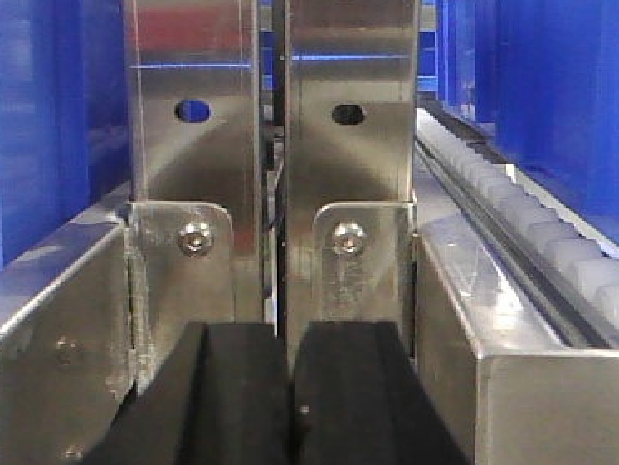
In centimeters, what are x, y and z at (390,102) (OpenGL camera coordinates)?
(2.8, 4.6, -28.6)

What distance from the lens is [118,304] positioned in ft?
0.981

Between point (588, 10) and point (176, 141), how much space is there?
227 mm

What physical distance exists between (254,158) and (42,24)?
0.094 metres

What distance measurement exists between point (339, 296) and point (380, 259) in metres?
0.020

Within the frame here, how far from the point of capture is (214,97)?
0.285m

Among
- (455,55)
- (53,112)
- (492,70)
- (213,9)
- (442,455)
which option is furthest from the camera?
(455,55)

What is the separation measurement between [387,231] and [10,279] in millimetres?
130

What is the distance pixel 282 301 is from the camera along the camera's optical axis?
0.309m

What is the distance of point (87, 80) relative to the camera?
0.351 m

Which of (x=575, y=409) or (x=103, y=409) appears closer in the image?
(x=575, y=409)

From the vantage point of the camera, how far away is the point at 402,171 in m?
0.296

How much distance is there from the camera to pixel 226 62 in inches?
11.05

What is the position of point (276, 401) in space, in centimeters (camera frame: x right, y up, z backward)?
(-0.4, -1.9, -9.4)

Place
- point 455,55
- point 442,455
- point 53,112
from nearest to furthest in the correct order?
point 442,455 < point 53,112 < point 455,55

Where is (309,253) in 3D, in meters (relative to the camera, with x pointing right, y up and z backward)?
(0.000, -0.007, -0.302)

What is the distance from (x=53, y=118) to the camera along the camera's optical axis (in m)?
0.316

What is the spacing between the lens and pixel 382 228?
11.76 inches

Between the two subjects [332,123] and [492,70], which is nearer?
[332,123]

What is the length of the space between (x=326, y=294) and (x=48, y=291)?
107mm

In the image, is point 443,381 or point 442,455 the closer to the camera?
point 442,455

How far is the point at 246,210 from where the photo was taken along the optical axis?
29.7cm
